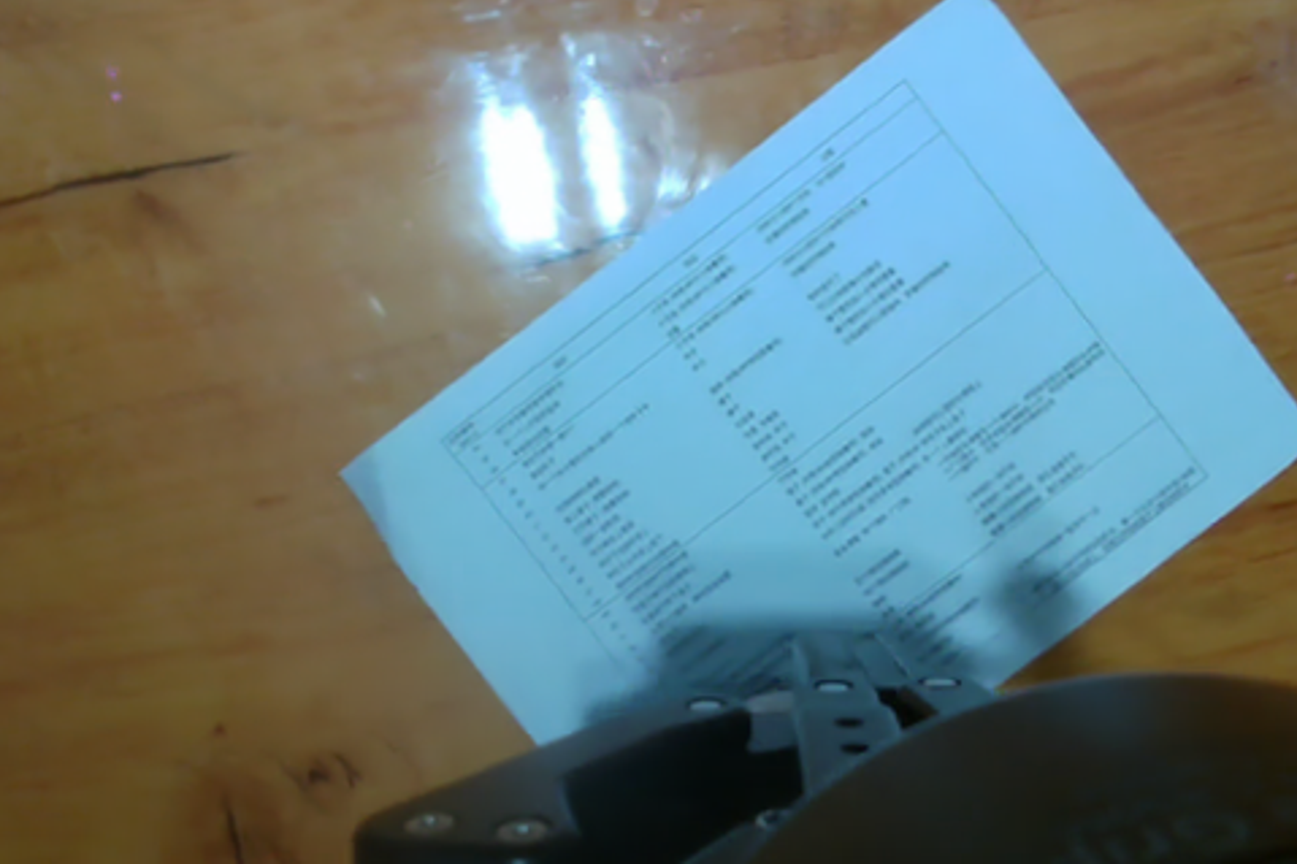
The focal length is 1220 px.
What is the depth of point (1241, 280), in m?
0.45
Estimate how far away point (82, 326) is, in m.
0.45
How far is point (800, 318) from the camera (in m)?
0.45
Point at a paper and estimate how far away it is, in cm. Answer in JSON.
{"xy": [900, 402], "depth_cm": 45.2}
